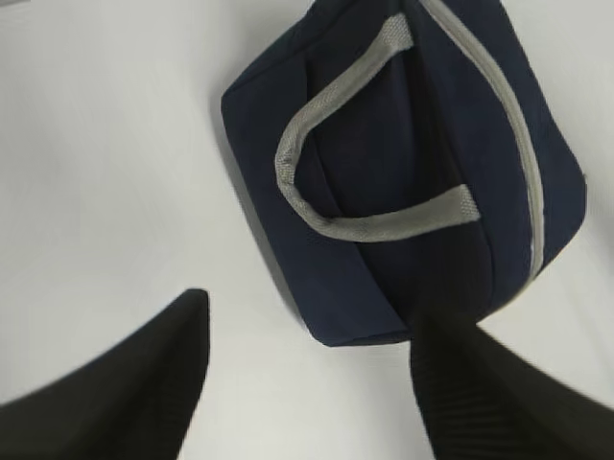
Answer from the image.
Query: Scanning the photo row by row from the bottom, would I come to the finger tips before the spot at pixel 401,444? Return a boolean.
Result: False.
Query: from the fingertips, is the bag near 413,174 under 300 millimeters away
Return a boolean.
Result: true
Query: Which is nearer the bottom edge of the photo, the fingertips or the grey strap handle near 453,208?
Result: The fingertips are closer to the bottom edge than the grey strap handle near 453,208.
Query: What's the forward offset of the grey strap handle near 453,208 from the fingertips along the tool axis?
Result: 0.116 meters ahead.
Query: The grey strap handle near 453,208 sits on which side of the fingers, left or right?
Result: Pretty sure it's right.
